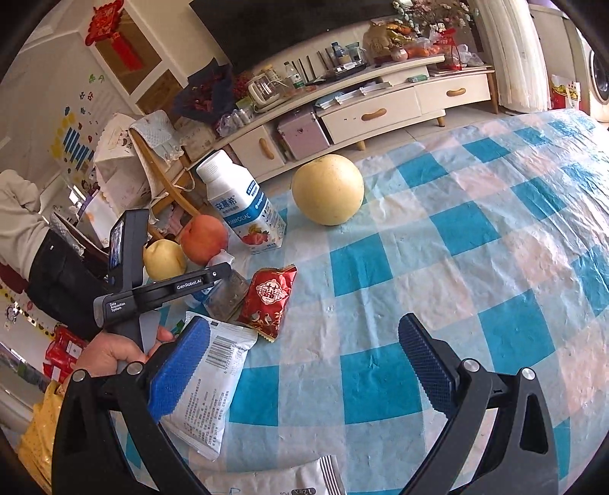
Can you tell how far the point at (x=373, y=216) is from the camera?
I'd say 254 mm.

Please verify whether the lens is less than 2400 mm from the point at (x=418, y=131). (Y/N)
Y

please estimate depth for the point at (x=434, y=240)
I'd estimate 196 mm.

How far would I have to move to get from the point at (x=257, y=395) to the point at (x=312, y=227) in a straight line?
About 200 mm, straight-line.

